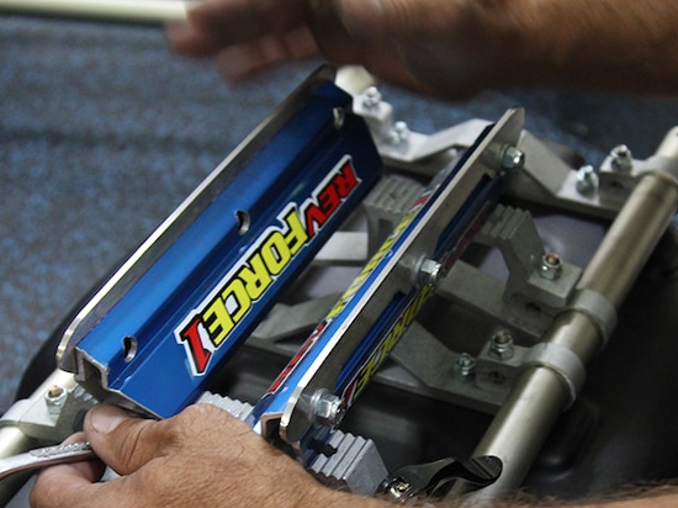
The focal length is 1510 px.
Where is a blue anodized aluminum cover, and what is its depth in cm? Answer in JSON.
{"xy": [234, 258], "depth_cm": 81.0}
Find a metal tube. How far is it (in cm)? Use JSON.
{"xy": [579, 327], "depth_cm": 87.3}
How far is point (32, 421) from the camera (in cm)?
83.4
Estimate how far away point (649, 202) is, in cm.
95.6
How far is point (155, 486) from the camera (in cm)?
70.8
